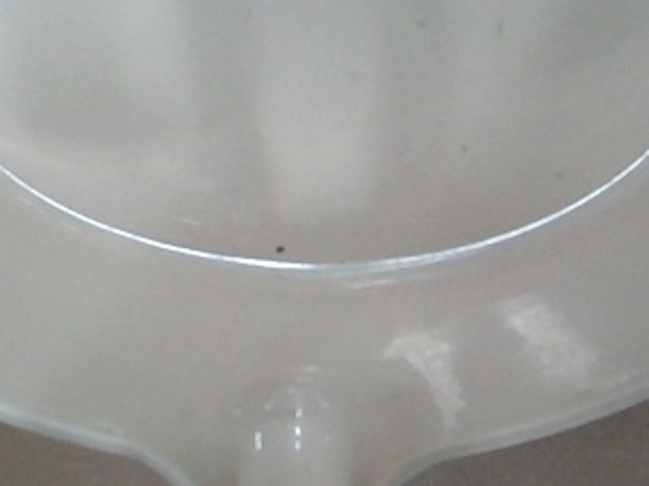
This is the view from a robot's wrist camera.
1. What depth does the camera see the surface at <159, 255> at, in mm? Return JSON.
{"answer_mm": 179}
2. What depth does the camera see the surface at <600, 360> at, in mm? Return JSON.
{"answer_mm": 145}
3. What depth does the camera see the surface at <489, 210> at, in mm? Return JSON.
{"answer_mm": 176}
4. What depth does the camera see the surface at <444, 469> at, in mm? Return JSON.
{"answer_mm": 212}
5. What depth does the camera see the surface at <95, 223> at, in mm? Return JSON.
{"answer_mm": 180}
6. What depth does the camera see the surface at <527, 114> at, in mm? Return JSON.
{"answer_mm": 173}
